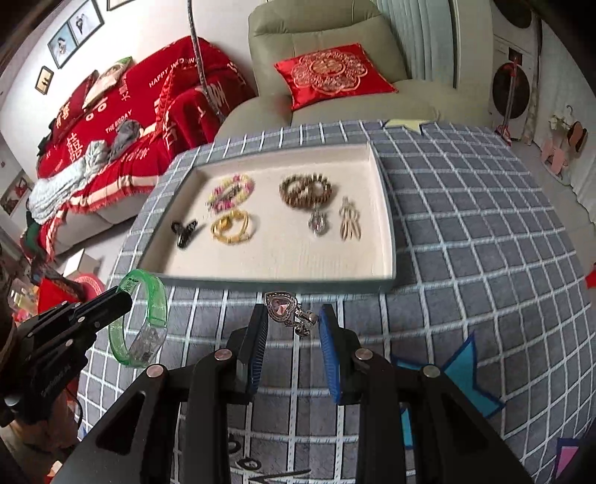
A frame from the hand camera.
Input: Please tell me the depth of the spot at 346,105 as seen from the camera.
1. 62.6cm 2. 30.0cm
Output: 1
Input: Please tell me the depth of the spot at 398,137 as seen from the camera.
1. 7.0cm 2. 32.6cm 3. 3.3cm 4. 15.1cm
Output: 2
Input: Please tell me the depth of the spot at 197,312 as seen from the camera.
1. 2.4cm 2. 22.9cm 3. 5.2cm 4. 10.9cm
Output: 2
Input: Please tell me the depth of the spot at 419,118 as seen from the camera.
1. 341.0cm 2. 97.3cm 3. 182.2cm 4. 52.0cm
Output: 4
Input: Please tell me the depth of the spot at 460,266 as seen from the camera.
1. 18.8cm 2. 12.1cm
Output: 1
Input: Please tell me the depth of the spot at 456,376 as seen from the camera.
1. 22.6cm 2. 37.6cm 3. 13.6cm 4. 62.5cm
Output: 3
